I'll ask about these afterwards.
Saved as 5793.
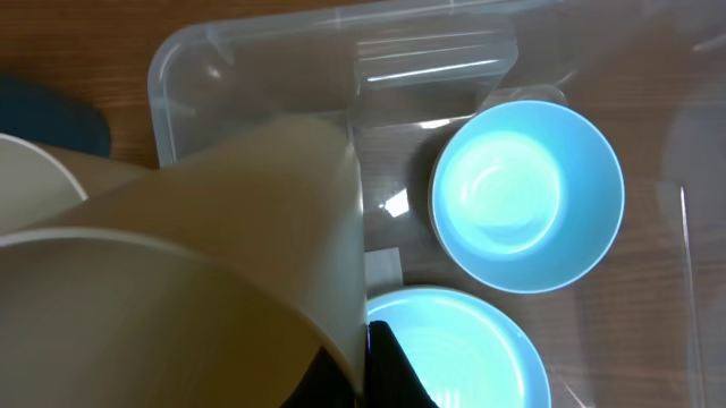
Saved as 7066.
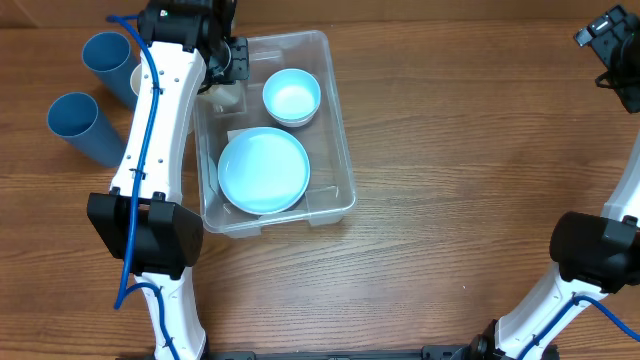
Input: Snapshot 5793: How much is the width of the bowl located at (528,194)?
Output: Around 12.1 cm across.
